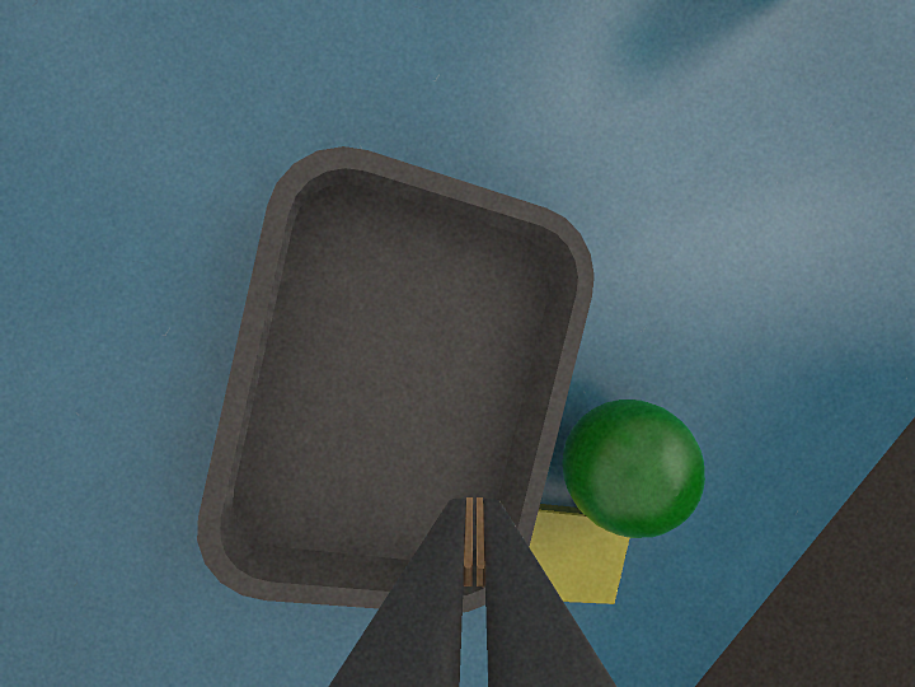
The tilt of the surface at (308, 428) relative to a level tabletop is 0 degrees.
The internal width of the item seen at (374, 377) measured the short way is 12.7 cm.
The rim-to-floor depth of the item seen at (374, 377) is 2.9 cm.
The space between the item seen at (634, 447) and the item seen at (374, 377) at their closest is 1.3 cm.
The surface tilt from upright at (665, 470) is 70 degrees.
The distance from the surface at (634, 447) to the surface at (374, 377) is 12.3 cm.
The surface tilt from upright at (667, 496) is 82 degrees.
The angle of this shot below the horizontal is 74 degrees.
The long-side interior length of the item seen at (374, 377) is 17.2 cm.
